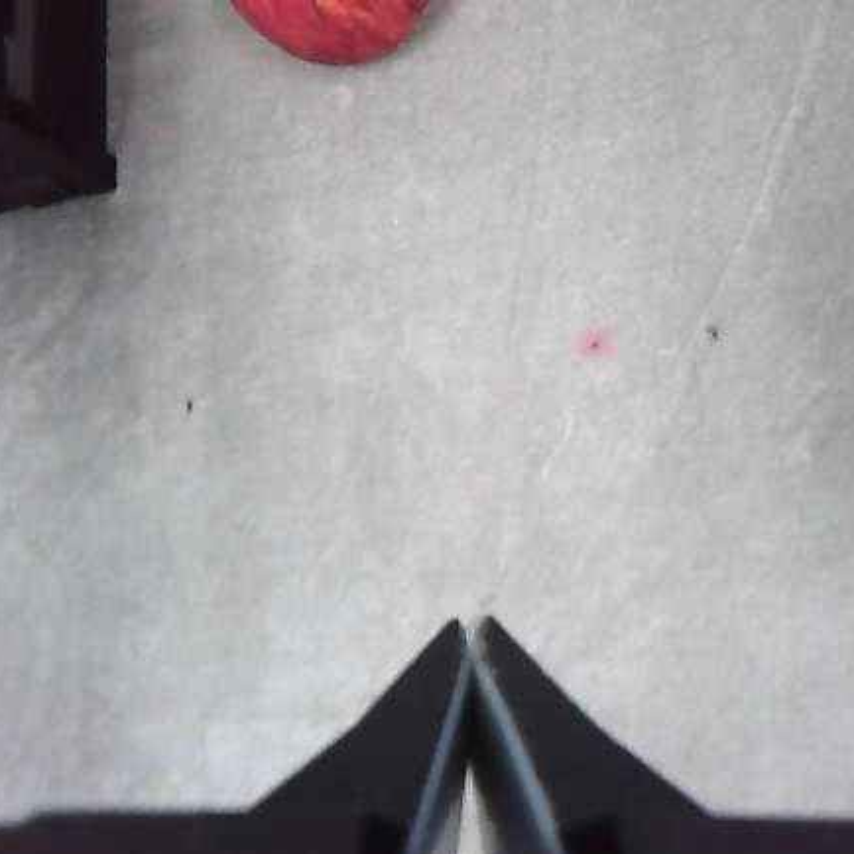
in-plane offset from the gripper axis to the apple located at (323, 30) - left 5 cm, up 10 cm
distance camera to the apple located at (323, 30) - 30 cm
